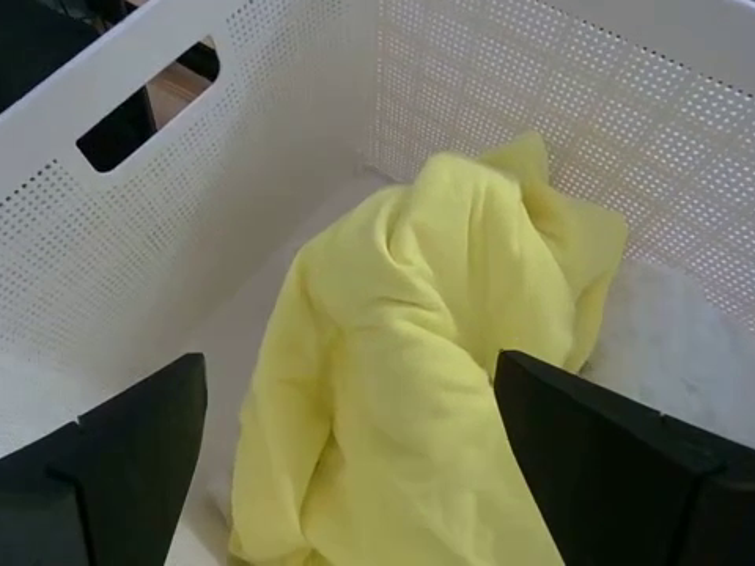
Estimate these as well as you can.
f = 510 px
What's the distance from my viewpoint to the basket at 38,272 in inches? Digits only.

9.1

Measure how far the yellow cloth at 461,269 is from the gripper's fingertips. Measure in inches. Digits only.

4.7

Left/right offset of the basket at 38,272 with respect to the end effector in inches?

left 5.4

